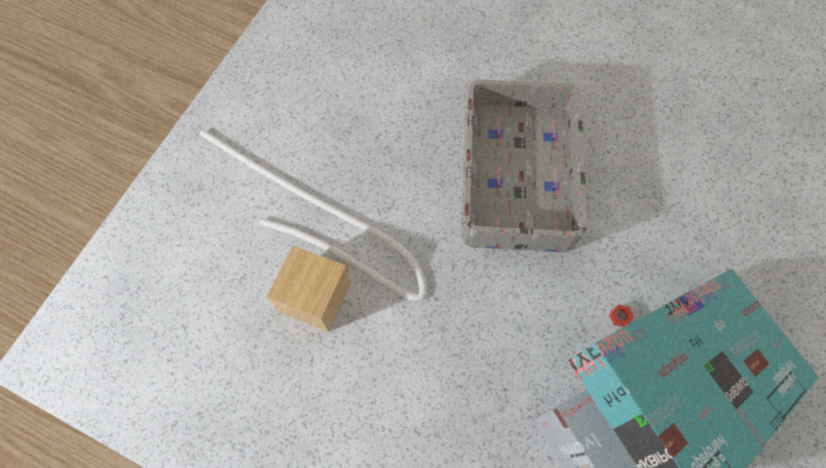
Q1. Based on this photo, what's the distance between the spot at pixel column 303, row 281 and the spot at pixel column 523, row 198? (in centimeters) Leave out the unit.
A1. 20.9

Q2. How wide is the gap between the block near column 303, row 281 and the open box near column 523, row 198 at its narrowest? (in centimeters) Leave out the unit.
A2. 10.4

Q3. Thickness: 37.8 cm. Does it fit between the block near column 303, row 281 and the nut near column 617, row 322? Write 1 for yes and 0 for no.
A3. 0

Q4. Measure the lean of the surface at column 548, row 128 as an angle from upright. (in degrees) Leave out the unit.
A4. 90

